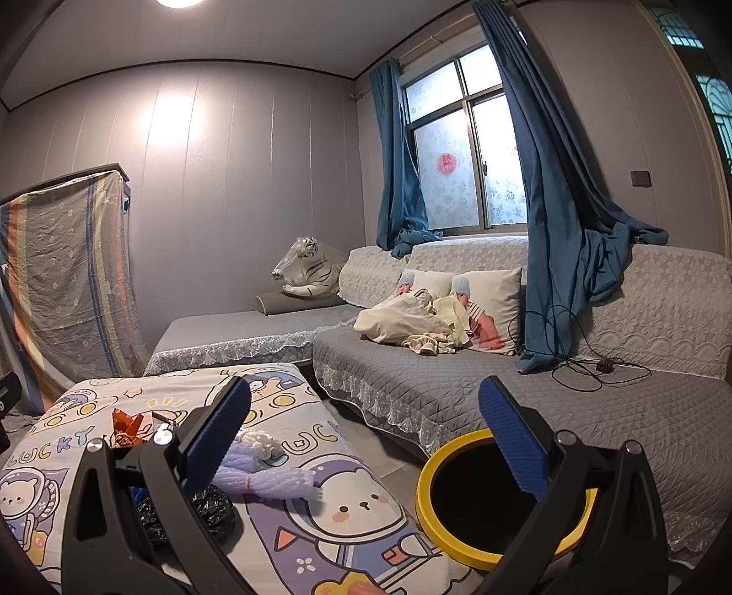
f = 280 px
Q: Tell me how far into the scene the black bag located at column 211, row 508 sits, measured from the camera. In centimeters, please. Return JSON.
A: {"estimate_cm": 19.4}
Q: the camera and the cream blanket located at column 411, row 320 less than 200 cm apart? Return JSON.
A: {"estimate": true}
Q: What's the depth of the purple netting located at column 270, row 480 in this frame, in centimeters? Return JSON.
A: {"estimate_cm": 24.8}
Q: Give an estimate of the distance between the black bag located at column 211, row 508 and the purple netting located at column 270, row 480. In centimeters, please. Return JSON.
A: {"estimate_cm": 7.9}
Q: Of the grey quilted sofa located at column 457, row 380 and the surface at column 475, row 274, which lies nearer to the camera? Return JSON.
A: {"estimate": "grey quilted sofa located at column 457, row 380"}
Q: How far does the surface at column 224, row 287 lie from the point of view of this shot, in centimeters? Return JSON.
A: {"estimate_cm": 215.0}
